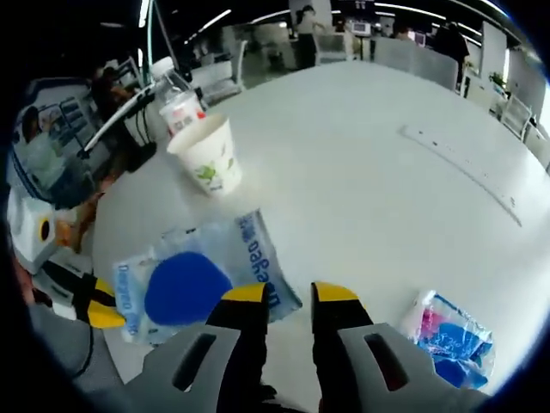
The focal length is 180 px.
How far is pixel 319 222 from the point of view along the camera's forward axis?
6.75 inches

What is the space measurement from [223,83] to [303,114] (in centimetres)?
146.2

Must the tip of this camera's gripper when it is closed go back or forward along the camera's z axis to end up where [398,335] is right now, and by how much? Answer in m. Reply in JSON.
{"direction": "back", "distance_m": 0.084}

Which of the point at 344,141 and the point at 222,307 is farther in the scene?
the point at 344,141

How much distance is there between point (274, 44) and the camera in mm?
2829

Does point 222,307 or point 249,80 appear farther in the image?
point 249,80

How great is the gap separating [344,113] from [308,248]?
260mm

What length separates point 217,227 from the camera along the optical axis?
0.175m

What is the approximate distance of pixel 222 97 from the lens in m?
1.242

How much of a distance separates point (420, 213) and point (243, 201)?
19.7 centimetres

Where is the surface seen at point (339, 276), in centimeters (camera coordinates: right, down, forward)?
(4.7, 6.2, 13.7)

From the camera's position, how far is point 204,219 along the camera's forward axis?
19.8 centimetres

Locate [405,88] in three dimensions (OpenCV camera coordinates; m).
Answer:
(0.363, -0.337, 0.374)

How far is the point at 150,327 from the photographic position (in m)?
0.117

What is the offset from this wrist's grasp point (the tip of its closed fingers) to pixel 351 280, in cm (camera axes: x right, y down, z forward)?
(4.5, 0.9, 0.5)

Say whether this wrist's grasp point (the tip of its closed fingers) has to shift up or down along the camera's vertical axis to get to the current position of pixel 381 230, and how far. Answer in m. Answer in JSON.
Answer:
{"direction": "up", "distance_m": 0.028}

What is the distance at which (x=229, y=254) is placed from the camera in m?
0.159

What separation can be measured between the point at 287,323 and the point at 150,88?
0.485 m

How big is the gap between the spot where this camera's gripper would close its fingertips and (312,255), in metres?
0.030

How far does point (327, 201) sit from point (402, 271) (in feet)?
0.335

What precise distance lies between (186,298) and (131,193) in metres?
0.282

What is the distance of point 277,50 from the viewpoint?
2920mm

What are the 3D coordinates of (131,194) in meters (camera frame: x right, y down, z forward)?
(-0.304, -0.013, 0.271)

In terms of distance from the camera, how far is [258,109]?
0.358 m

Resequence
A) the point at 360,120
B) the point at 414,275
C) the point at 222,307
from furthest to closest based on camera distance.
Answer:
1. the point at 360,120
2. the point at 414,275
3. the point at 222,307

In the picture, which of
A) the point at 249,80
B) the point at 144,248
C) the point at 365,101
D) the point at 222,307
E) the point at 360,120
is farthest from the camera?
the point at 249,80

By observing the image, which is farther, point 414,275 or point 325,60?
point 325,60
